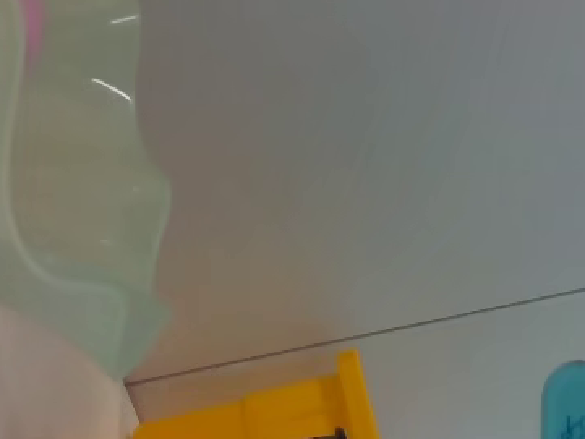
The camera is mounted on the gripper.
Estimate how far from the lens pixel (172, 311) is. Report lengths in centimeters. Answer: About 50.0 centimeters.
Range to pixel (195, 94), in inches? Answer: I'd estimate 16.8 inches.
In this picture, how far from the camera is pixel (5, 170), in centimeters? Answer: It's about 18.3 centimeters away.
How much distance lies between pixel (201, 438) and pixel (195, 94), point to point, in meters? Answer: That's roughly 0.167 meters.
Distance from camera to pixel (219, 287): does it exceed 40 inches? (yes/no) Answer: no
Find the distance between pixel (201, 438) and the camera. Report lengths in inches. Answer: Maybe 18.8 inches.
